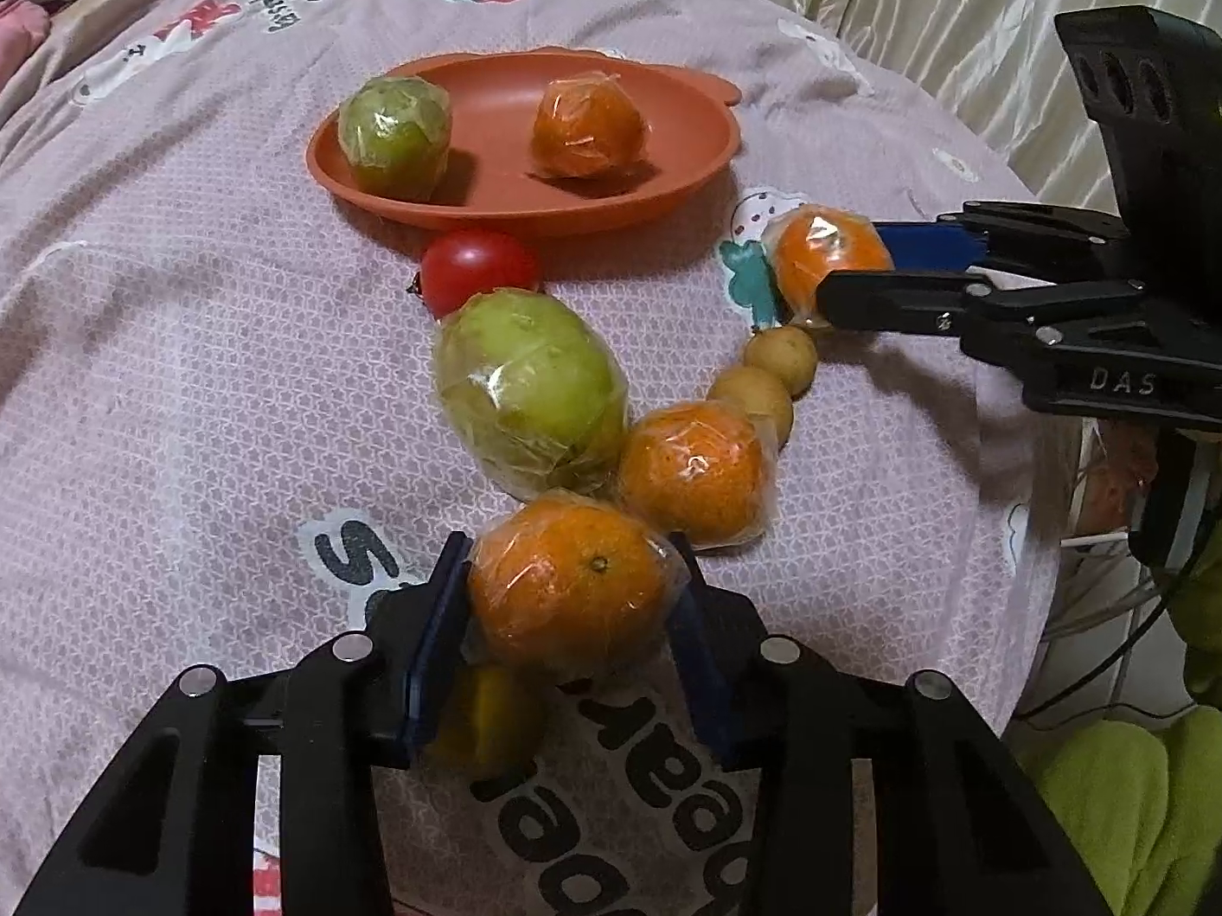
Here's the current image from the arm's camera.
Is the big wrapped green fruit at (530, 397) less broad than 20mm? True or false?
False.
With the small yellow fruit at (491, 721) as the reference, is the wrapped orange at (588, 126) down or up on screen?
Up.
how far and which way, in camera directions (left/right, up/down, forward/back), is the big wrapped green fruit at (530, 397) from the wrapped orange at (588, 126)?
Left 15mm, down 88mm, back 42mm.
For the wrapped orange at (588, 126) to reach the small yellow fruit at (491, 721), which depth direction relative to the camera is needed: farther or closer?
Closer.
